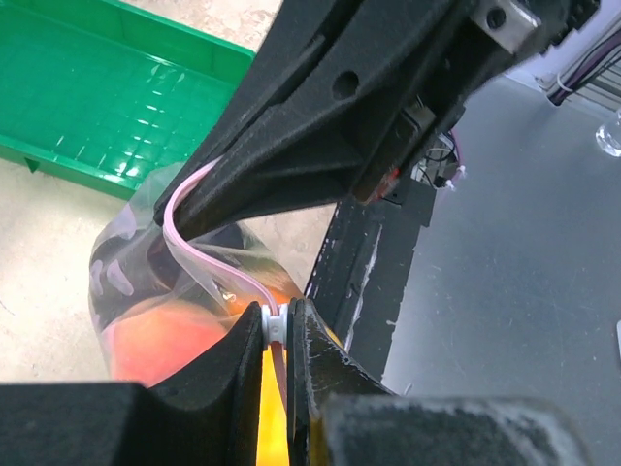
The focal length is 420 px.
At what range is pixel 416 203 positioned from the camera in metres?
0.57

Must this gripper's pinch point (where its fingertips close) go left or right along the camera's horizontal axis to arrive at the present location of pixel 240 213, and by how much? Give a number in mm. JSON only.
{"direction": "left", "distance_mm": 19}

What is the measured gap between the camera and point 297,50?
13.5 centimetres

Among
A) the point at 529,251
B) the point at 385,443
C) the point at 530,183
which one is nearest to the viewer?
the point at 385,443

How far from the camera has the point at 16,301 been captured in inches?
15.85

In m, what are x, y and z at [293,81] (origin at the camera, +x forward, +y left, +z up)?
(0.138, 0.006, 0.050)

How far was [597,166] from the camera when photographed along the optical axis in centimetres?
69.1

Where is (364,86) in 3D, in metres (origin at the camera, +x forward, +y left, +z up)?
(0.126, -0.016, 0.044)

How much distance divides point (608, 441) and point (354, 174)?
0.53m

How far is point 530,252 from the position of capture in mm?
579

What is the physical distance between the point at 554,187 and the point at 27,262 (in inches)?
28.00

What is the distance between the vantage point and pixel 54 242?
43.5 cm

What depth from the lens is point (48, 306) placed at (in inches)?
16.07

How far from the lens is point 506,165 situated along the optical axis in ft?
2.10

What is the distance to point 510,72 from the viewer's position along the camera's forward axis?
0.74 meters

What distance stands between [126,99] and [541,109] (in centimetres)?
66.5

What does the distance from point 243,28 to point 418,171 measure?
0.34 metres

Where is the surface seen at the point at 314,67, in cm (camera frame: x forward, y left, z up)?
(13.8, -0.1, 5.5)

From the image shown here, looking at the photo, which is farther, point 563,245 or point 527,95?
point 527,95

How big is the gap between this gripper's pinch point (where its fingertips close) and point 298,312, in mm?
22

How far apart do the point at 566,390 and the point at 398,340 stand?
0.22 m

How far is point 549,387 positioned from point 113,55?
2.285 ft

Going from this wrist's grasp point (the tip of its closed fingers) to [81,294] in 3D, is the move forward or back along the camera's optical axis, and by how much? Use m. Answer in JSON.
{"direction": "forward", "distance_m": 0.274}

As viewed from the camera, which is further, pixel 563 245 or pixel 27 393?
pixel 563 245

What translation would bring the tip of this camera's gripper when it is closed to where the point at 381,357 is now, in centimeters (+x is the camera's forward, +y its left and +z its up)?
(31.6, -8.9, -11.3)

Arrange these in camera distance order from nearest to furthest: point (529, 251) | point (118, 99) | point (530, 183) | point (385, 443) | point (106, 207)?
point (385, 443) → point (106, 207) → point (118, 99) → point (529, 251) → point (530, 183)

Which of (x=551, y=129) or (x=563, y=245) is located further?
(x=551, y=129)
